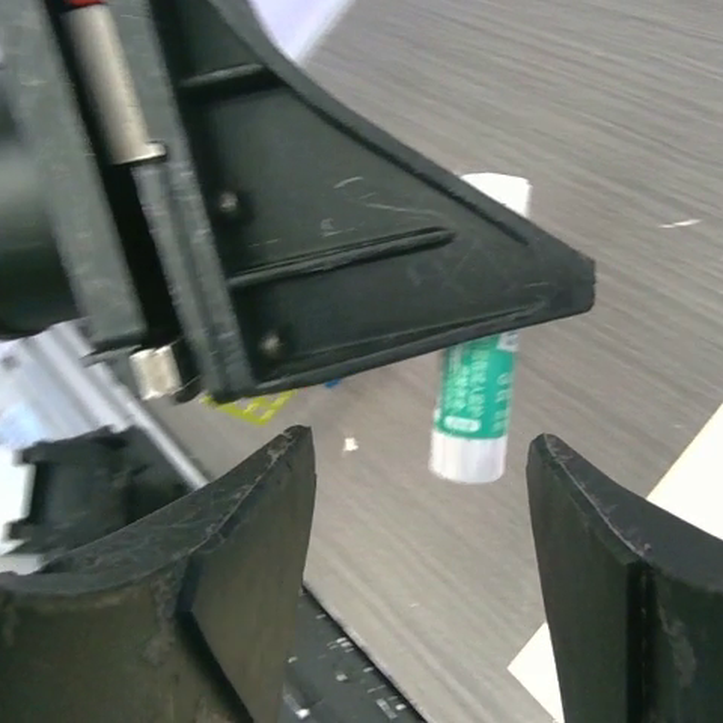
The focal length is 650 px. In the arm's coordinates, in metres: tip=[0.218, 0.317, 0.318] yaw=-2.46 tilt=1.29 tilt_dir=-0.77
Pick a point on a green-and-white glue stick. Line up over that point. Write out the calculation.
Green-and-white glue stick: pixel (473, 405)
Where the gripper would land: (437, 460)
Offset right in the image ≈ 0.011 m
Offset up in the image ≈ 0.010 m
Image right, in the arm's axes = (cos(yaw), sin(yaw)) = (cos(-2.46), sin(-2.46)) = (-0.777, -0.630)
Image up, in the arm's axes = (-sin(yaw), cos(yaw)) = (0.630, -0.777)
Move = offset right * image right + offset up * image up = 0.011 * (-0.777, -0.630) + 0.010 * (0.630, -0.777) = (-0.002, -0.015) m
New position = tip + move = (0.218, 0.317) + (-0.002, -0.015) = (0.216, 0.302) m
Distance to move = sqrt((-0.002)^2 + (-0.015)^2) = 0.015 m
Lined up before moving (within 0.02 m)? 0.015 < 0.02, so yes
